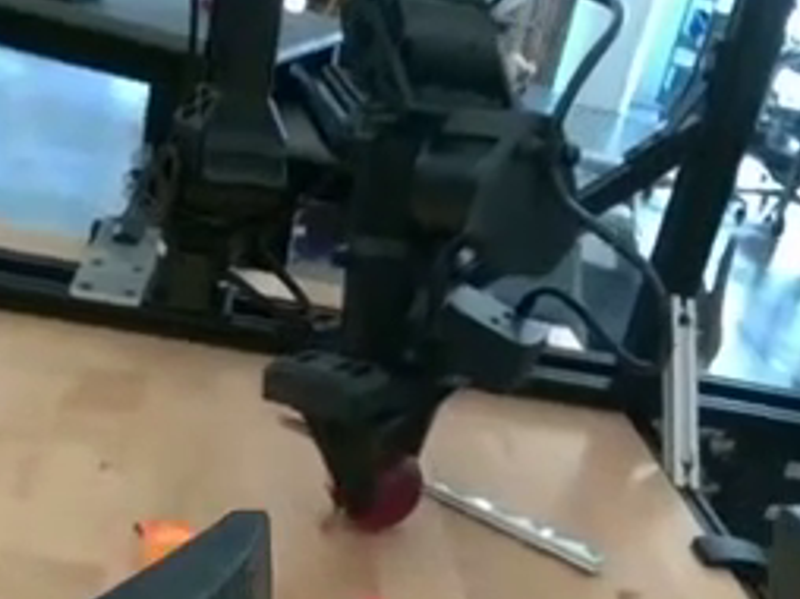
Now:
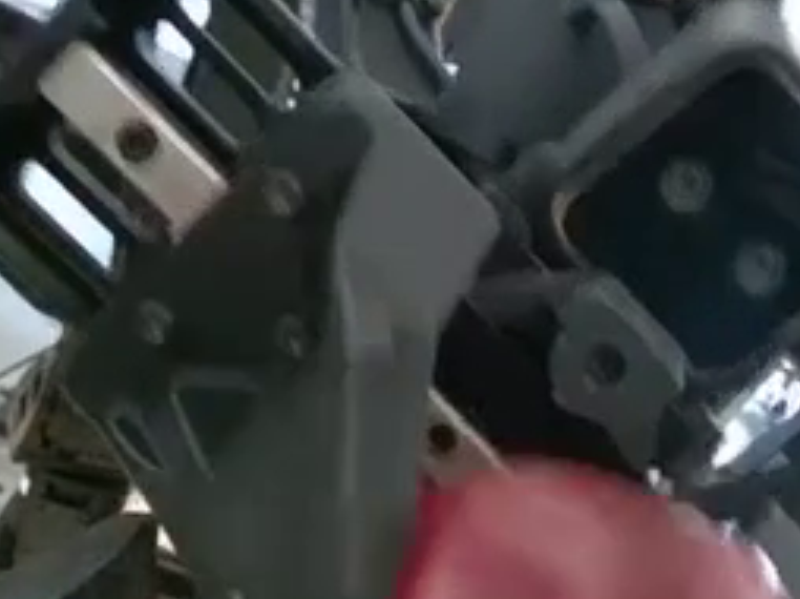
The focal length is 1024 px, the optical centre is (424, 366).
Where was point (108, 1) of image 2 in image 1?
moved
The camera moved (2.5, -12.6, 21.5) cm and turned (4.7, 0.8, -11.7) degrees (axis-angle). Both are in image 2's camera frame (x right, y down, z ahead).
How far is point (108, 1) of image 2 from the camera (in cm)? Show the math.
Same point in image 1: it moved, so can't triangulate
Depth by eye ~ 14.2 cm
